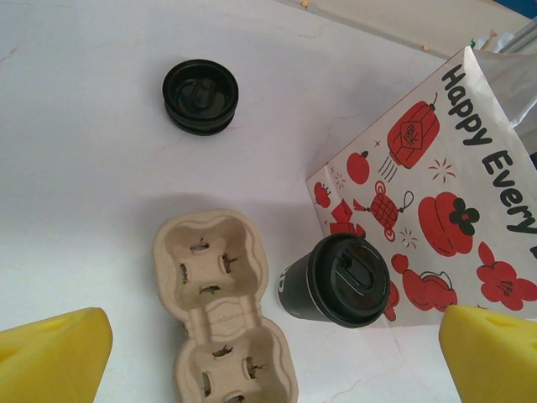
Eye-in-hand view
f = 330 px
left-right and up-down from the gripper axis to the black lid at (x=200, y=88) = 9.1 centimetres to the left / 2.0 centimetres up.
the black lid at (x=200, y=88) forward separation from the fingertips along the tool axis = 36.4 centimetres.
